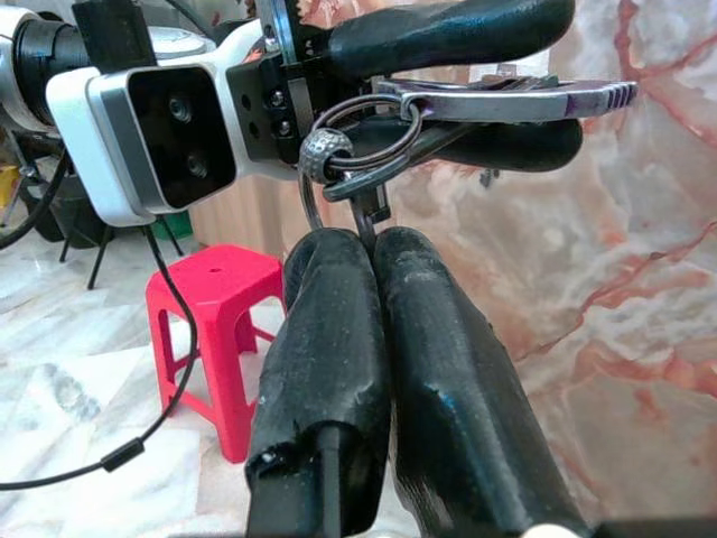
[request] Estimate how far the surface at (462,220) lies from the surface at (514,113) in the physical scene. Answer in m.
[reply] roughly 0.515 m
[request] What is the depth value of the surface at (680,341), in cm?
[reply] Approximately 46.3 cm.
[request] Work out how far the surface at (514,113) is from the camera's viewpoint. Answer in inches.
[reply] Looks like 4.0 in.
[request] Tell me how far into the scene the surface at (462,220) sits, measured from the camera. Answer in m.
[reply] Close to 0.604 m.
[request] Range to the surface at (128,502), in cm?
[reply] The surface at (128,502) sits about 102.1 cm away.
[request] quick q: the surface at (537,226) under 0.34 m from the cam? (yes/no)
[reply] No.
